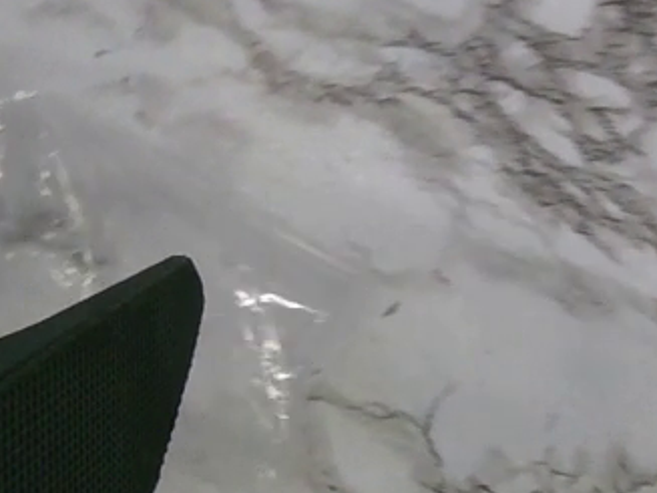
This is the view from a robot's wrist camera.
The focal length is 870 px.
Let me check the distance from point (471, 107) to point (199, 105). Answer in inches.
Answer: 3.5 inches
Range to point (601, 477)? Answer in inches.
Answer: 11.3 inches
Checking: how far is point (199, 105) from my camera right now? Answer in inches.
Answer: 11.6 inches
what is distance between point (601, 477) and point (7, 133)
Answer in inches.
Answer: 8.9 inches
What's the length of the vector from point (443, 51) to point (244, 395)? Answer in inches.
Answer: 5.1 inches
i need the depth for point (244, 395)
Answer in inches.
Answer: 11.8 inches
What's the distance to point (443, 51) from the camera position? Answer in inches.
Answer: 11.2 inches
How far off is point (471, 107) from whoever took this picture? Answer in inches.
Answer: 11.2 inches
